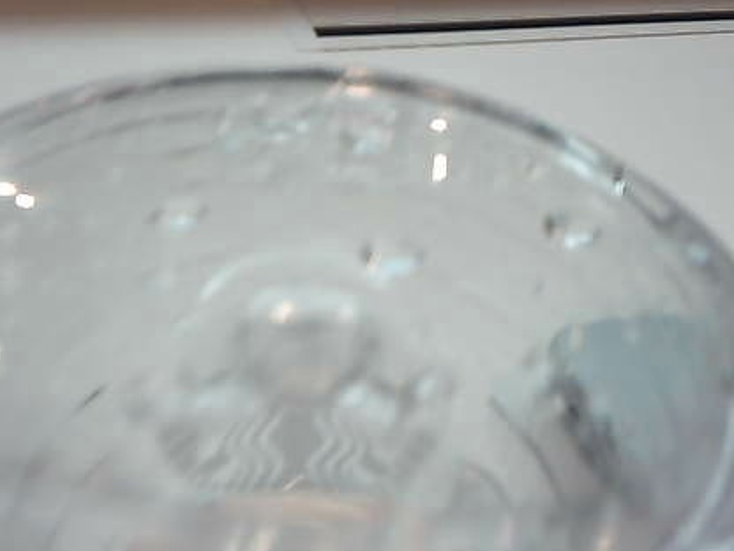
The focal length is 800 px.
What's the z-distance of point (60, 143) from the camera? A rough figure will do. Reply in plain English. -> Estimated at 321 mm.
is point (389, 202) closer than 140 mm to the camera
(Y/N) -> N
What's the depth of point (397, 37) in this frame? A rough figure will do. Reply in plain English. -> I'd say 422 mm.
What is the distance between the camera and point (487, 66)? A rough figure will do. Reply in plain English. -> Maybe 407 mm.
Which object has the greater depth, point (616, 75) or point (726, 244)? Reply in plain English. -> The more distant is point (616, 75).
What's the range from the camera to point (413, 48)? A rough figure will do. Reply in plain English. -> 414 mm from the camera.
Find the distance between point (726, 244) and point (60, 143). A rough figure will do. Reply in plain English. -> That's roughly 261 mm.
